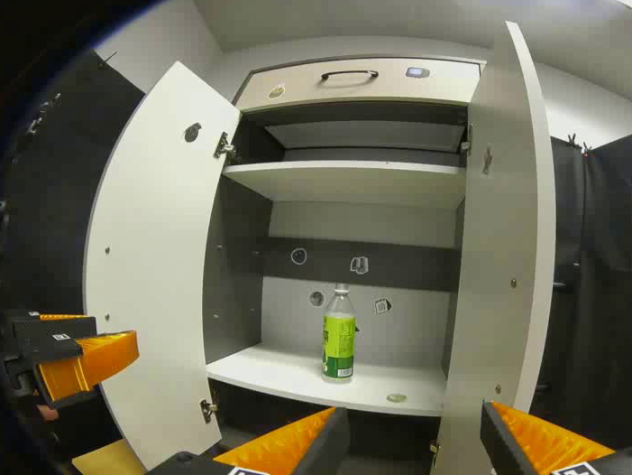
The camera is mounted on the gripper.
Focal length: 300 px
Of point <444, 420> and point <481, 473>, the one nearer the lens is point <481, 473>.
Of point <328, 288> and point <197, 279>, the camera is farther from point <328, 288>.
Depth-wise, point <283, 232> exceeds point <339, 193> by 4.9 in.
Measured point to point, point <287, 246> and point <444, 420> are 24.3 in apart.
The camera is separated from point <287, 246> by 31.7 in.
